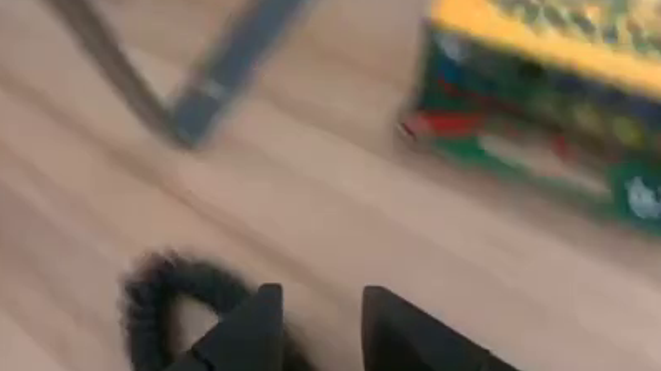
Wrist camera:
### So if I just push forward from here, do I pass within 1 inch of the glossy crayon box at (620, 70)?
nope

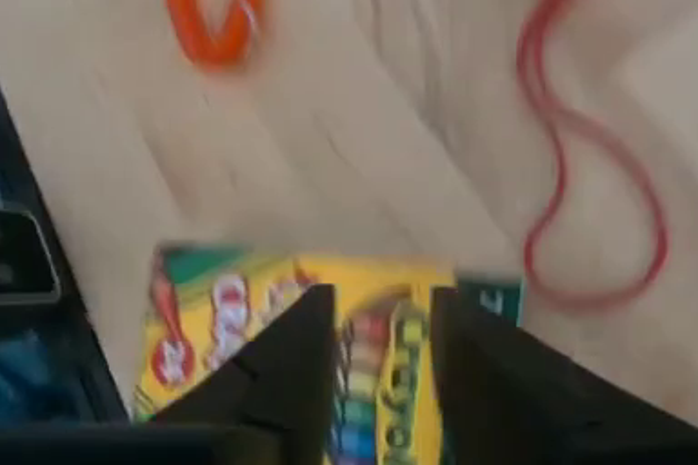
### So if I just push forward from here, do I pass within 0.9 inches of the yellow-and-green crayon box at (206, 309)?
nope

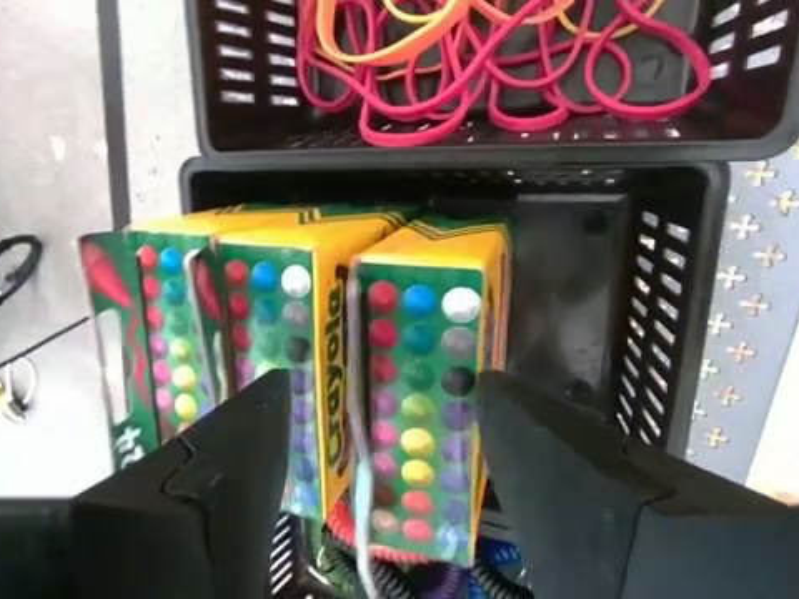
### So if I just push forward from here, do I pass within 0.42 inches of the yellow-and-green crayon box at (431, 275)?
nope

